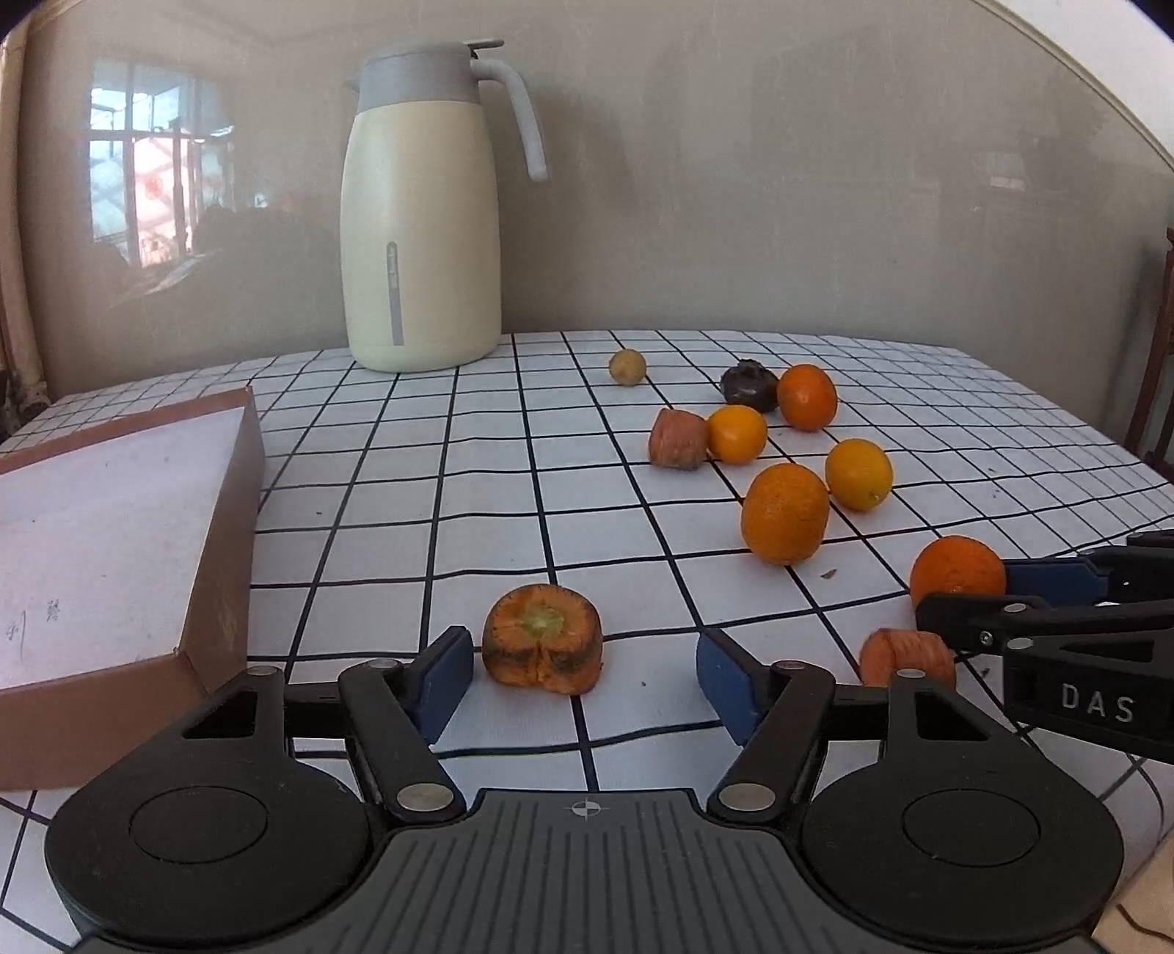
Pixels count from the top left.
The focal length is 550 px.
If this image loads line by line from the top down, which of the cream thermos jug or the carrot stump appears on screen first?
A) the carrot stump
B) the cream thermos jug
B
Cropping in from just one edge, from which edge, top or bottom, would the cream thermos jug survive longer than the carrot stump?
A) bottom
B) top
A
